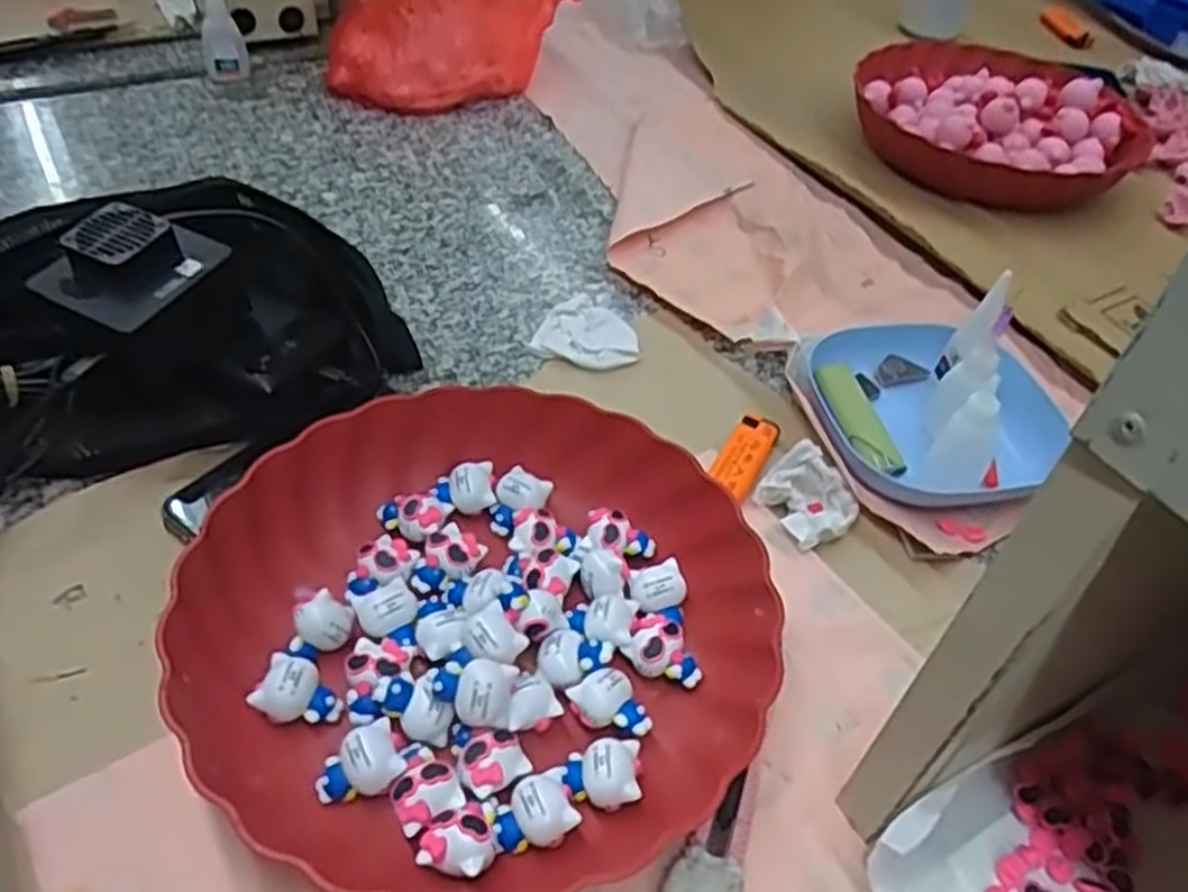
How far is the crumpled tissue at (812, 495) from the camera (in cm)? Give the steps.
Edges: (776, 461), (843, 535)
Real size: about 5.2 cm
Size in pixels = sqrt((843 - 776)^2 + (535 - 461)^2) = 100 px
Focal length: about 900 px
Distance = focal length * real size / size in pixels = 900 * 5.2 / 100 = 46.8 cm
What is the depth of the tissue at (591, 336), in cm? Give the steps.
Edges: (529, 342), (638, 342)
Real size: about 7.0 cm
Size in pixels = 638 - 529 = 109 px
Distance = focal length * real size / size in pixels = 900 * 7.0 / 109 = 57.8 cm
